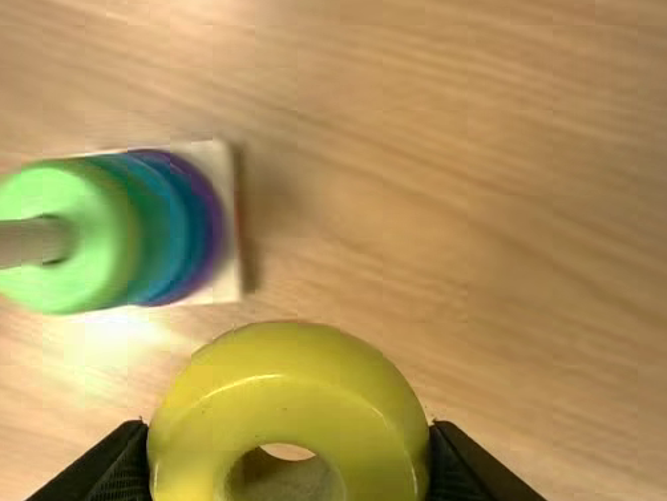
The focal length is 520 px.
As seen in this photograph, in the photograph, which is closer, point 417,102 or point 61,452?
point 417,102

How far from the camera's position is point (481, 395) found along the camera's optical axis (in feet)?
0.950

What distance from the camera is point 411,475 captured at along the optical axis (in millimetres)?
81

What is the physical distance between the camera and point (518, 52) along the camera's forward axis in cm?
27.1

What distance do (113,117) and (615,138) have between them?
0.868 feet

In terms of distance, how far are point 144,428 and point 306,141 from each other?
0.209 meters

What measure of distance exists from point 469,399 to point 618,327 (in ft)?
0.285

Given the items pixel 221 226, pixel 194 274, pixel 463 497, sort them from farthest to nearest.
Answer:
pixel 221 226
pixel 194 274
pixel 463 497

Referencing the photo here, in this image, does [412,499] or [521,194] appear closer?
[412,499]

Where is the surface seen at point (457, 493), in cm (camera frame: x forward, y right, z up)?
(8.1, 1.9, -3.8)

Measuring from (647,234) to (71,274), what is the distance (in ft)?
0.903

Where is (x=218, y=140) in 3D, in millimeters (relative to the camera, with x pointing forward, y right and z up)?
(259, -58, 56)

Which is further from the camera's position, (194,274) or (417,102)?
(417,102)

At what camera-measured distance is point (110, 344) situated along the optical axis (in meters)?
0.289

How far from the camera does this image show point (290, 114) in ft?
0.901

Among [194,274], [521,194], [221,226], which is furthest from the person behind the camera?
[521,194]

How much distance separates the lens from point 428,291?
284 millimetres

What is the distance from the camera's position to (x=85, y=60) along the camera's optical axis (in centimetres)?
27.2

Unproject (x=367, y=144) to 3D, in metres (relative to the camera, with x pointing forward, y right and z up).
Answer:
(0.276, 0.017, 0.056)

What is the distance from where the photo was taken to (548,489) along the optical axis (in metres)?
0.295

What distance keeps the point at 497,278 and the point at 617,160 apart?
3.32 inches

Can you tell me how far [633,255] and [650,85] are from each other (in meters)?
0.086

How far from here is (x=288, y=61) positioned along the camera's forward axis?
27.2 centimetres
